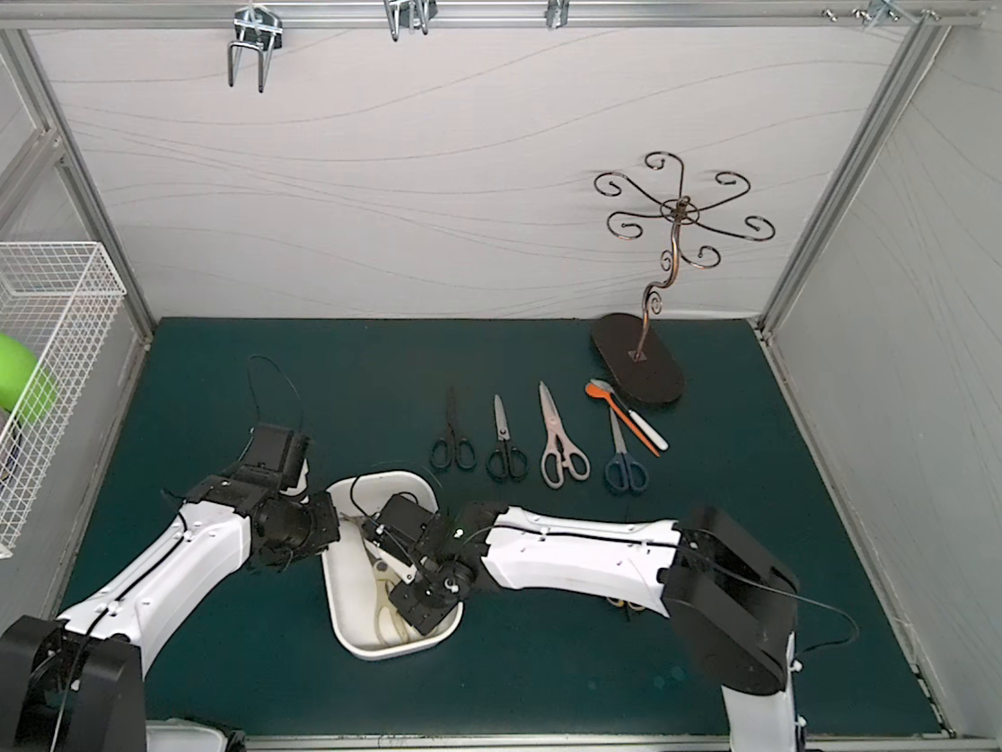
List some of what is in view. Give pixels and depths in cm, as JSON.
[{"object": "black handled steel scissors", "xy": [508, 461], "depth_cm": 103.8}, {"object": "blue yellow handled scissors", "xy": [623, 472], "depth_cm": 102.6}, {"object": "large black scissors", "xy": [456, 449], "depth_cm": 106.0}, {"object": "pink scissors", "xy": [563, 458], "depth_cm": 104.3}, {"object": "brown metal hook stand", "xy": [638, 353], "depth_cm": 116.0}, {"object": "orange spoon", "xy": [592, 390], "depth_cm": 113.8}]
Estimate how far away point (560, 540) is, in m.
0.58
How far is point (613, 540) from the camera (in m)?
0.55
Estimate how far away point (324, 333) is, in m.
1.24
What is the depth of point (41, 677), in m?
0.46
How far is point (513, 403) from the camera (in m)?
1.12
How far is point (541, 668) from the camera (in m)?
0.85
